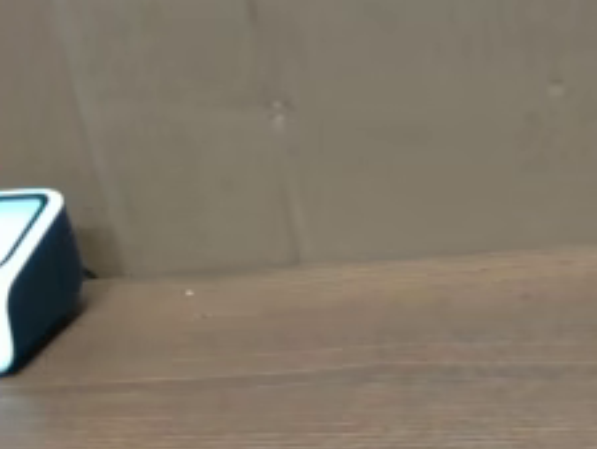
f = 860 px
### How far off is point (245,439) from point (431,73)? (Unit: millimeters) Roughly is fine. Use a full sentence.
In the real scene, point (431,73) and point (245,439) are separated by 282 mm, point to point.

### How far away from the viewer does point (256,51) sit? (Unit: millimeters) Roughly is fine. Use a full sentence.
From the viewpoint of this photo, point (256,51) is 612 mm away.

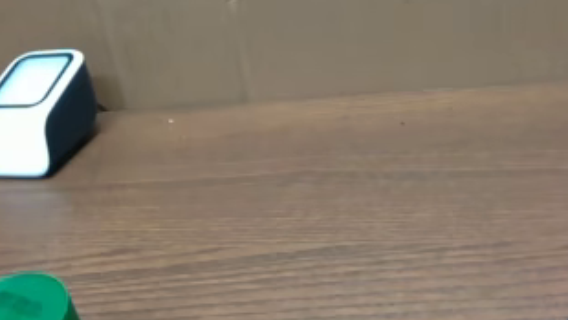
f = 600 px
### How far off is point (96,64) from point (178,63)? (Unit: millimeters) Roughly is fine. Use a full sentence.
In the real scene, point (178,63) and point (96,64) are separated by 100 mm, point to point.

### How far away from the viewer does point (447,245) sit? (Unit: millimeters) Roughly is fine. Use a full sentence.
From the viewpoint of this photo, point (447,245) is 403 mm away.

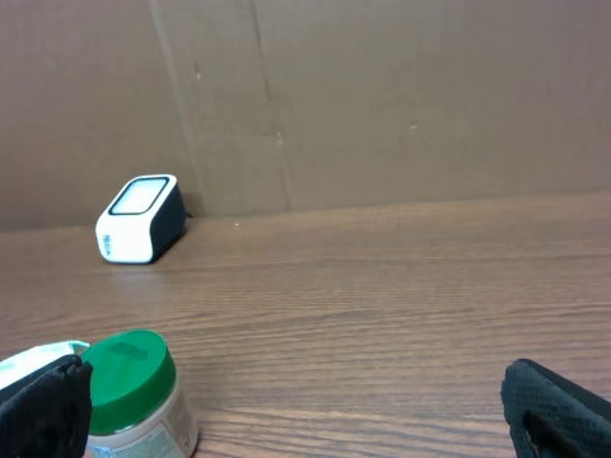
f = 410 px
### How far off is point (536,409) from point (64,110)? (Unit: millimeters) Roughly is fine. Use a full sentence.
In the real scene, point (64,110) and point (536,409) are separated by 761 mm, point to point.

### How far away from the viewer does point (64,110) sit? (Unit: millimeters) Roughly is fine. Use a full sentence.
From the viewpoint of this photo, point (64,110) is 663 mm away.

